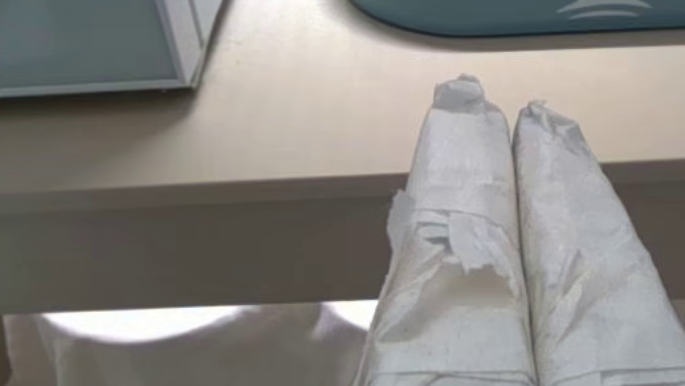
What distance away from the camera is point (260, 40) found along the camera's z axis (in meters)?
0.554

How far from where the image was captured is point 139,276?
0.508 m

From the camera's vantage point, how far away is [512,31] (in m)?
0.530

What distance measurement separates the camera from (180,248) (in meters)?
0.490

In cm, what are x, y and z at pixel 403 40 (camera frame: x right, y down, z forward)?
(3.9, -9.5, 54.0)

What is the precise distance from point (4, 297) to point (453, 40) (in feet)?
1.015

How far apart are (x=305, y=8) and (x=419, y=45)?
0.298ft

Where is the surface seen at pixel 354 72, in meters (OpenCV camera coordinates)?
(0.008, -0.072, 0.517)

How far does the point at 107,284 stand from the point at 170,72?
0.128m

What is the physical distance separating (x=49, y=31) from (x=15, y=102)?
2.58 inches

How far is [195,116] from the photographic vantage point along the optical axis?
500 mm

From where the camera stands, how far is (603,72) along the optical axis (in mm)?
492

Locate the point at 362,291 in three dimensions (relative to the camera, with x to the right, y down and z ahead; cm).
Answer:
(1.3, 5.7, 50.5)

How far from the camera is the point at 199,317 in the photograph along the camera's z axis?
71.8 cm

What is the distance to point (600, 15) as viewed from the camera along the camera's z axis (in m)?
0.516

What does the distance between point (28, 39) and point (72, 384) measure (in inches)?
14.17

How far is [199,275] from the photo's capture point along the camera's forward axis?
19.87 inches

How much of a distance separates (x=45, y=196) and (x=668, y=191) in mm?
326
